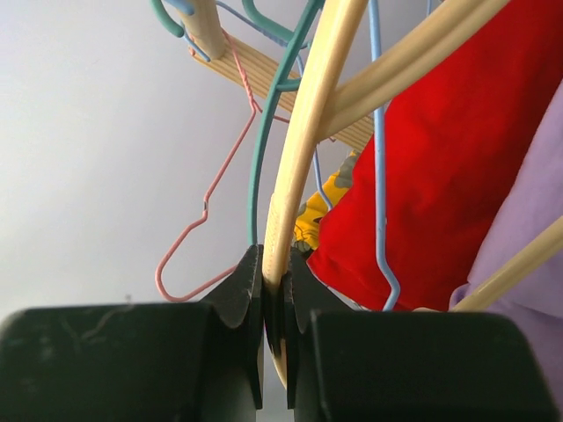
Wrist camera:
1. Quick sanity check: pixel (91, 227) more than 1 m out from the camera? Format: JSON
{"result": false}
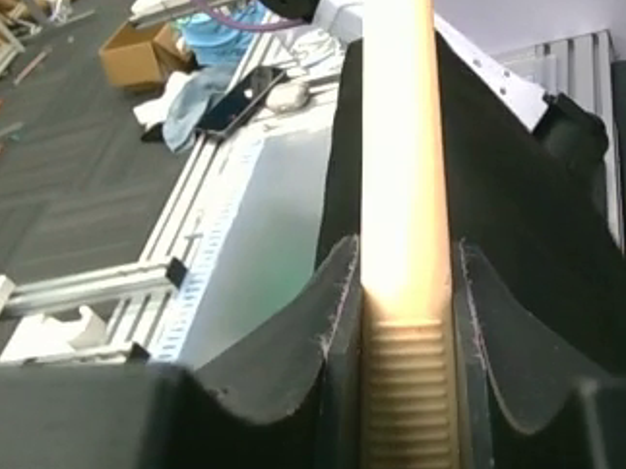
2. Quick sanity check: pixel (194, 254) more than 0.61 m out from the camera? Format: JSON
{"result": true}
